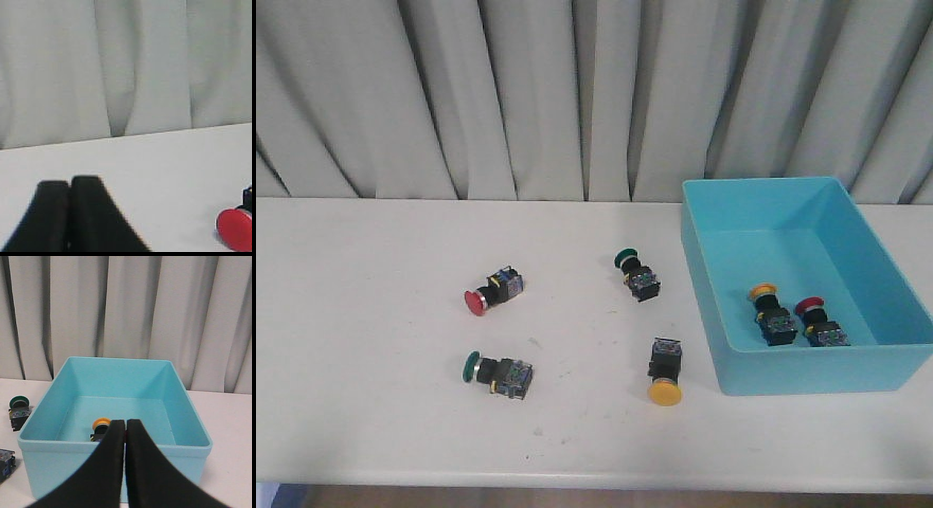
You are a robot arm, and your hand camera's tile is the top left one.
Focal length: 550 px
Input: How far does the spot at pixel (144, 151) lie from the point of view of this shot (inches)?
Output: 27.4 in
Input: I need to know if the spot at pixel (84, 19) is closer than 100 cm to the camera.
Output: Yes
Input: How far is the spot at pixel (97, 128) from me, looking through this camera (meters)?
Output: 0.711 m
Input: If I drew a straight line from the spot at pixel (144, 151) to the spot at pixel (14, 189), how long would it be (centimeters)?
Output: 16.9 cm
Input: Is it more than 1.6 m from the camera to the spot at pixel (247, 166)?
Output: No
